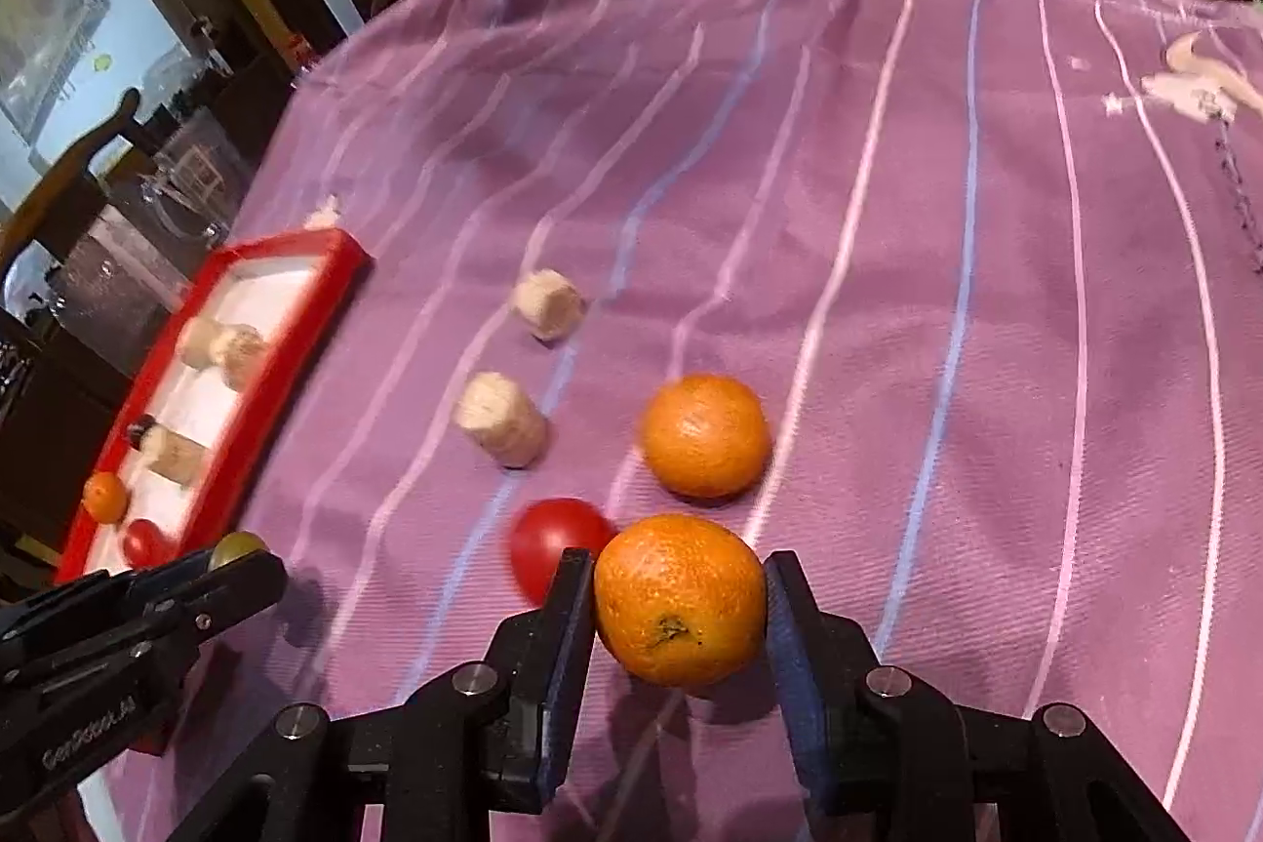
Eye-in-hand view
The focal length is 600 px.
Input: If the two vertical halves of the frame changed places, would the part of the cloth at (1064, 266) be found to the left of the centre line?
Output: yes
Input: Which half of the photo could you skip when looking for the part of the cloth at (1064, 266), left or right?
Output: left
